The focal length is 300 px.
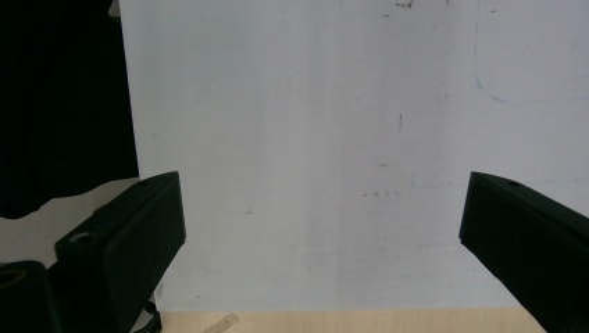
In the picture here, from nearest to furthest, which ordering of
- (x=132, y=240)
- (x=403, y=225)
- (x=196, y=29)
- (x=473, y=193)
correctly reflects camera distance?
(x=132, y=240), (x=473, y=193), (x=196, y=29), (x=403, y=225)

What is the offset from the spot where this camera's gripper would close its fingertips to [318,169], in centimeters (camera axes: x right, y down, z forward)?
(1.3, -0.3, 15.9)

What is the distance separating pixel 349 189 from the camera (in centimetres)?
27.4

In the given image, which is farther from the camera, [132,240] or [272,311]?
[272,311]

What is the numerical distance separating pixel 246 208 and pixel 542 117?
0.893ft

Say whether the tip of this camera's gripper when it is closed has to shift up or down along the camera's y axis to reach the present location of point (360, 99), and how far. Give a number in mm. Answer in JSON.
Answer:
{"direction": "up", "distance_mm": 64}

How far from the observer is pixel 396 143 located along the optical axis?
266mm

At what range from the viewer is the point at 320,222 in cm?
28.0

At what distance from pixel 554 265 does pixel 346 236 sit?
219 millimetres

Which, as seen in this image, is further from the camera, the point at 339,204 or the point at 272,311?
the point at 272,311

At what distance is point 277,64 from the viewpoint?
0.258m

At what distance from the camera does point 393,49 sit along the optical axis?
0.253 meters

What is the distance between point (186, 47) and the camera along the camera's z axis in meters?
0.258

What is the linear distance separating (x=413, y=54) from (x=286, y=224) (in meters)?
0.185

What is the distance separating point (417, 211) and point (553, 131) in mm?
135

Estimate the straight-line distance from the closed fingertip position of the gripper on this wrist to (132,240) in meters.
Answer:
0.064

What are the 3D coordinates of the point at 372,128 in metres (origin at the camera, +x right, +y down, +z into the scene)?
(0.069, -0.033, 0.264)

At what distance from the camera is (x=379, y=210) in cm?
27.6

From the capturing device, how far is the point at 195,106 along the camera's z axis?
0.872ft

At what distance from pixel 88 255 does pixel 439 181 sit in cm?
27.3

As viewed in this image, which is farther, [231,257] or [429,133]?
[231,257]

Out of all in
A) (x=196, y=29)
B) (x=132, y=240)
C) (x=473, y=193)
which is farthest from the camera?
(x=196, y=29)

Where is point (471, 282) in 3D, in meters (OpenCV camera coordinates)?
(0.169, 0.111, 0.285)

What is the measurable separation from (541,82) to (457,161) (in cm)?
9.4

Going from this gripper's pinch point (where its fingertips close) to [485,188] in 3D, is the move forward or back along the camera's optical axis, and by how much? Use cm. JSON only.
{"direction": "back", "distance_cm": 2.5}

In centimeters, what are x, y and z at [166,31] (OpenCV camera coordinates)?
(-10.9, -11.5, 25.6)

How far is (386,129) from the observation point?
26.4cm
